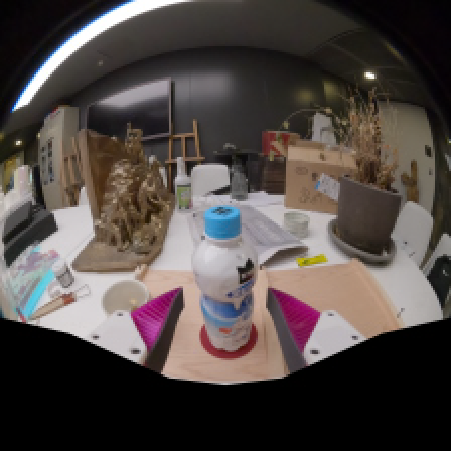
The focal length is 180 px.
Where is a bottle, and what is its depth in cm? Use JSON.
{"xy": [224, 264], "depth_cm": 13.7}
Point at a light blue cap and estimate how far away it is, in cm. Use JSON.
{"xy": [222, 222], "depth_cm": 13.3}
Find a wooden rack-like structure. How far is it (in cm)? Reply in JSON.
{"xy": [172, 160], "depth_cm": 216.6}
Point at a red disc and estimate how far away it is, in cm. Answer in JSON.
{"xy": [244, 349], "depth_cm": 21.4}
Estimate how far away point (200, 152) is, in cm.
219.0
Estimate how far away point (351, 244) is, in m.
0.409
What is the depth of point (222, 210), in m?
0.145
